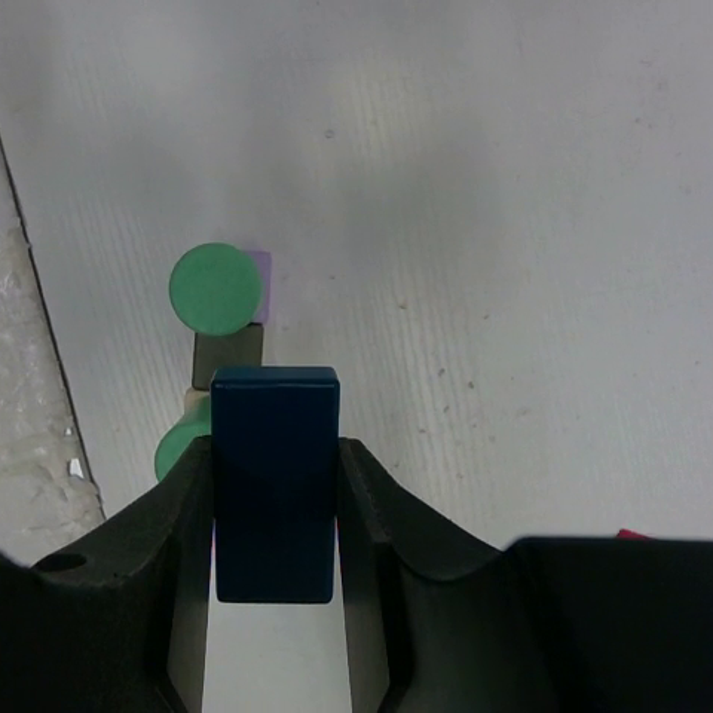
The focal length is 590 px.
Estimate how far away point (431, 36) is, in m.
0.265
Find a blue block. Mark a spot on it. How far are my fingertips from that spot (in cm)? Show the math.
Where the fingertips would meet: pixel (281, 436), depth ≈ 14.9 cm
Blue block: pixel (277, 415), depth ≈ 13.4 cm
Forward = object depth - fingertip depth = 13.4 - 14.9 = -1.5 cm
Right of the fingertips ≈ -0.1 cm
Down from the fingertips ≈ -0.7 cm
Distance = √(forward² + right² + down²) = √((-1.5)² + (-0.1)² + (-0.7)²) = 1.7 cm
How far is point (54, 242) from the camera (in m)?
0.267
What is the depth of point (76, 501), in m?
0.274
